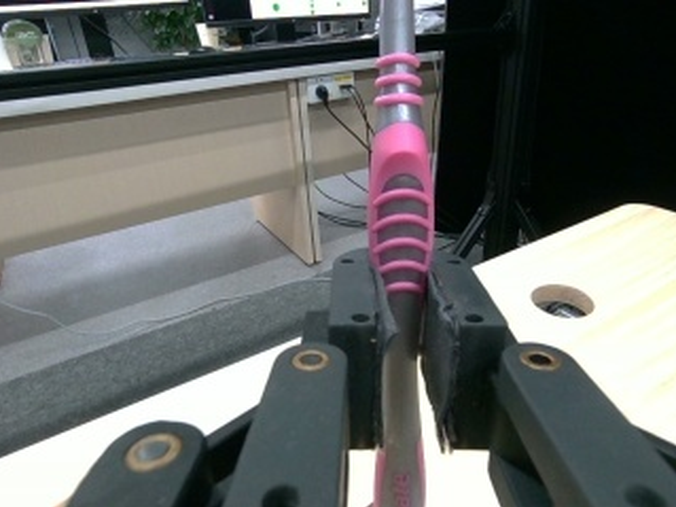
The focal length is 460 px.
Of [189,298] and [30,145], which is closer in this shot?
[30,145]

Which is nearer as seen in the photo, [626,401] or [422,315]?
[422,315]

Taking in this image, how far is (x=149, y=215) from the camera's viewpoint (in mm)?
1384

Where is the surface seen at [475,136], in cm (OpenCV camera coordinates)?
(40.1, -33.9, 132.1)

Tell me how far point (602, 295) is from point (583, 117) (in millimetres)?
918

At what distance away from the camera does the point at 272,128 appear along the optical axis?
1435mm

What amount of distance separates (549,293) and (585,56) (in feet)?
3.053

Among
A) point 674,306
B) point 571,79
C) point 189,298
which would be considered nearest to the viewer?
point 674,306

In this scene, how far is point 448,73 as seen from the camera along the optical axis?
1223 millimetres

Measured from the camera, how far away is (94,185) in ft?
4.192

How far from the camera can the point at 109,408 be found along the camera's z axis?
3.886 ft

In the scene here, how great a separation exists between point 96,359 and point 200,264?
554 millimetres

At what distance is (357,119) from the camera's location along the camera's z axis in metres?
1.518

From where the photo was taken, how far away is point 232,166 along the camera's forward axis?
143.4 centimetres

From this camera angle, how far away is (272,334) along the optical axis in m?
1.389

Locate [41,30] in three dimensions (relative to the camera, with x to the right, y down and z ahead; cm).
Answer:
(-88.2, -66.3, 140.6)

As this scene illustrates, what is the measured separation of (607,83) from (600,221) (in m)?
0.739

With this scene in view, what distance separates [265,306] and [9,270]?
112.1cm

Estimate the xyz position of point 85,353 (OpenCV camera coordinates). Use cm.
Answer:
(-73.7, 29.2, 137.8)

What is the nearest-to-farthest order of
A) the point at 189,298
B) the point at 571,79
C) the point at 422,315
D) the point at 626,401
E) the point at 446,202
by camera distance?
the point at 422,315 → the point at 626,401 → the point at 571,79 → the point at 446,202 → the point at 189,298

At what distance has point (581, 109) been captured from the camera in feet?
3.650

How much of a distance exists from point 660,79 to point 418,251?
1.134 m

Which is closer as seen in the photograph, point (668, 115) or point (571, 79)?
point (668, 115)
